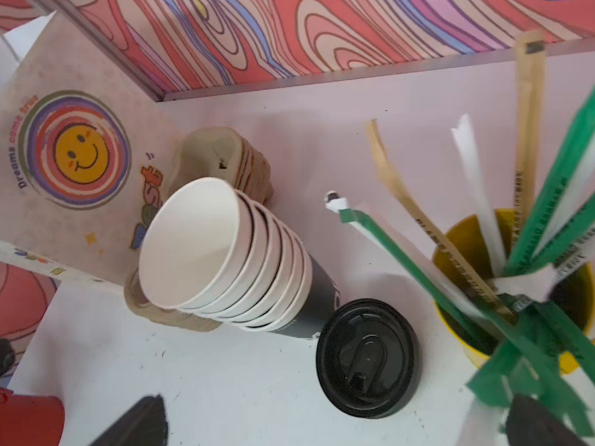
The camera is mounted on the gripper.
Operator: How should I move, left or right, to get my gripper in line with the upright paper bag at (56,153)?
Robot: left
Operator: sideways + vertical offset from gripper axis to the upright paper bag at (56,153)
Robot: left: 28.7 cm, down: 3.2 cm
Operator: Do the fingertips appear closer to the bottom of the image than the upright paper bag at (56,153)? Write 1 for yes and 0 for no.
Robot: 1
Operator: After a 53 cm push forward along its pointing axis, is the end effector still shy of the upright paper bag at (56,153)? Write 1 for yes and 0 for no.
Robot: 0
